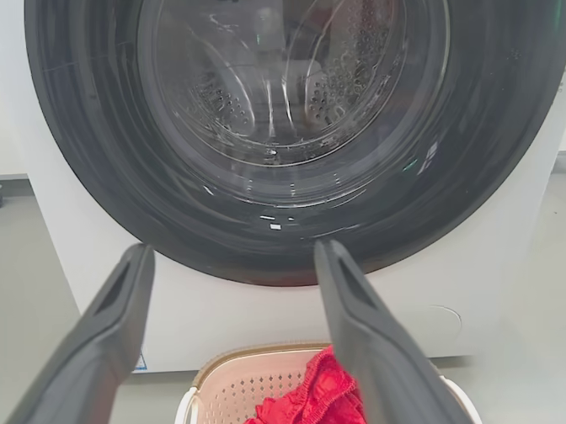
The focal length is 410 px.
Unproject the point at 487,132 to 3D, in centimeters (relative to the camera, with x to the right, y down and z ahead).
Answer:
(18.8, -7.4, 40.5)

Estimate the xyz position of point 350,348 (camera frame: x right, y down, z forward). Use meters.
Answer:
(0.013, 0.027, 0.087)

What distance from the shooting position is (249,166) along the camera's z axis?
48.5 cm

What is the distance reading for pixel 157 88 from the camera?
0.41 meters

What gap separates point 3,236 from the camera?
936mm

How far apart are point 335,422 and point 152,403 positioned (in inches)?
11.52

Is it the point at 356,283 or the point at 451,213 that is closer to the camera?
the point at 356,283

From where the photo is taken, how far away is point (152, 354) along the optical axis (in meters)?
0.59

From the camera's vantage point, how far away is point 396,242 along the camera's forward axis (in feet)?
1.50

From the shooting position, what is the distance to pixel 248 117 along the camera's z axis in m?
0.46

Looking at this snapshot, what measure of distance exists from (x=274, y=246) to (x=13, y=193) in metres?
1.00

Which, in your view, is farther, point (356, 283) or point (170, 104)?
point (170, 104)

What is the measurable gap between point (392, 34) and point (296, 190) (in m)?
0.19

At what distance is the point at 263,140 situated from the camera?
47.6 cm

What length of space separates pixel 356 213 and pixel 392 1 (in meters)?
0.21

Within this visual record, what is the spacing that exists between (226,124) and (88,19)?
18.1 centimetres

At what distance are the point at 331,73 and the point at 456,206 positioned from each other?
7.25 inches

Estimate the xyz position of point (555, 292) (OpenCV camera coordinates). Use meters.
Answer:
(0.478, 0.141, 0.802)

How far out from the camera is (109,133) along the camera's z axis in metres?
0.39

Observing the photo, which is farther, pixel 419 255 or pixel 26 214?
pixel 26 214

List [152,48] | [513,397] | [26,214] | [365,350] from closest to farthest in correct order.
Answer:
[365,350] → [152,48] → [513,397] → [26,214]

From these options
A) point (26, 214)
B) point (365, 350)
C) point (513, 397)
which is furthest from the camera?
point (26, 214)

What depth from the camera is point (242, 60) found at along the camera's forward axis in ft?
1.40
